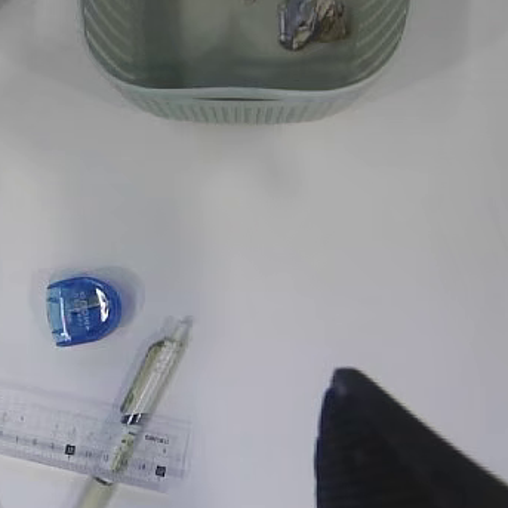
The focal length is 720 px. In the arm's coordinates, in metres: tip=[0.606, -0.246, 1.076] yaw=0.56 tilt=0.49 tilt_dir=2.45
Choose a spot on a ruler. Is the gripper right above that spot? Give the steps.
Ruler: at (43, 431)
Spot straight below the gripper: (214, 303)
Offset right in the picture ≈ -0.095 m
Offset up in the picture ≈ -0.071 m
Picture right, in the arm's axes = (cos(yaw), sin(yaw)) = (cos(0.56), sin(0.56)) = (0.847, 0.531)
Picture up, in the arm's axes = (-sin(yaw), cos(yaw)) = (-0.531, 0.847)
Move = offset right * picture right + offset up * picture up = -0.095 * (0.847, 0.531) + (-0.071) * (-0.531, 0.847) = (-0.043, -0.111) m
Goal = tip + move = (0.606, -0.246) + (-0.043, -0.111) = (0.563, -0.357) m
Length of the move = sqrt((-0.043)^2 + (-0.111)^2) = 0.119 m
Lined up (within 0.02 m)? 0.119 >= 0.02, so no
